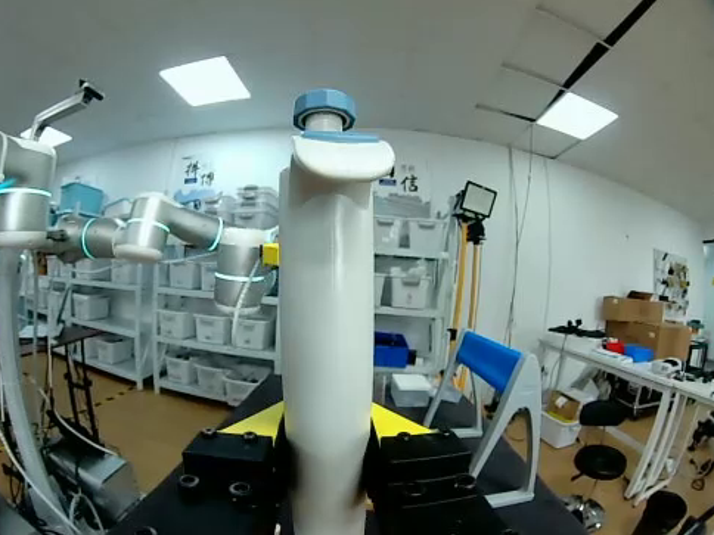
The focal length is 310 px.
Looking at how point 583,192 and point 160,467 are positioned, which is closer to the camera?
point 160,467

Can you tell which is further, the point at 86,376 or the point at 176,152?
the point at 176,152

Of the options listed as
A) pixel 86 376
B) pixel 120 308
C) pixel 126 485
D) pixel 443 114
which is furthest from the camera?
pixel 120 308

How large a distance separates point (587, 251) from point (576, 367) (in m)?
1.257

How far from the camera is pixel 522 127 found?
2382 mm

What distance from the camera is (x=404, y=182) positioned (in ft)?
9.164

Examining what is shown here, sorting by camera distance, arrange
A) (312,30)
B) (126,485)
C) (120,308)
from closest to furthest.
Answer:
(126,485) → (312,30) → (120,308)

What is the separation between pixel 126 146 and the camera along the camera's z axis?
2.858 metres

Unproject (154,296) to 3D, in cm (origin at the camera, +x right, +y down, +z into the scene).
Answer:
(-169.4, 22.0, 220.5)

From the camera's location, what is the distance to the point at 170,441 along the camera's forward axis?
149.9cm

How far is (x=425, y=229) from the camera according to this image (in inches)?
87.47

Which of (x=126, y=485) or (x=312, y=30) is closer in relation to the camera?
(x=126, y=485)

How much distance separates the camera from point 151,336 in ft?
7.995

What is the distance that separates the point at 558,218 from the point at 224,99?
133.90 inches

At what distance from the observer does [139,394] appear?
2.047 metres

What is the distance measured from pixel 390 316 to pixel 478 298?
0.815 m

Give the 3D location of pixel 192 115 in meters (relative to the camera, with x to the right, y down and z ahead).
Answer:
(-1.561, -1.536, 2.485)

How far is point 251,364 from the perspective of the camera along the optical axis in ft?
7.972

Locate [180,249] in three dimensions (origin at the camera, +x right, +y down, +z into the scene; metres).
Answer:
(-1.685, -0.199, 2.653)

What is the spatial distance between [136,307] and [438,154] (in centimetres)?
310.3

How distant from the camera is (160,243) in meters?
0.687

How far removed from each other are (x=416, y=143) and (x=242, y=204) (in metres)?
1.714

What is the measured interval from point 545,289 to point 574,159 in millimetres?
1506
